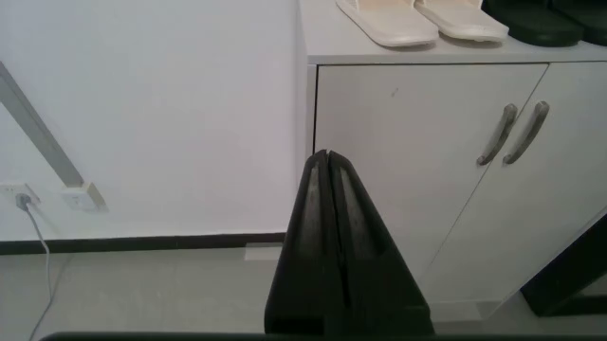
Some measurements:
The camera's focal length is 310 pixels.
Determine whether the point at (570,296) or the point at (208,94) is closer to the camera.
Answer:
The point at (208,94).
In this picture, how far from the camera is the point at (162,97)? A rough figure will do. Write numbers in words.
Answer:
Five hundred five millimetres.
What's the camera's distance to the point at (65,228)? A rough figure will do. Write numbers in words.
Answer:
Seven hundred thirteen millimetres.
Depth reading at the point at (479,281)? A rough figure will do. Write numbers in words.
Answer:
Five hundred fifty-three millimetres.
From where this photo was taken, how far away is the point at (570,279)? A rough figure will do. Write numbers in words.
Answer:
Five hundred ninety-eight millimetres.
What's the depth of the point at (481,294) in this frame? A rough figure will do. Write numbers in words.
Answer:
Five hundred ninety-seven millimetres.
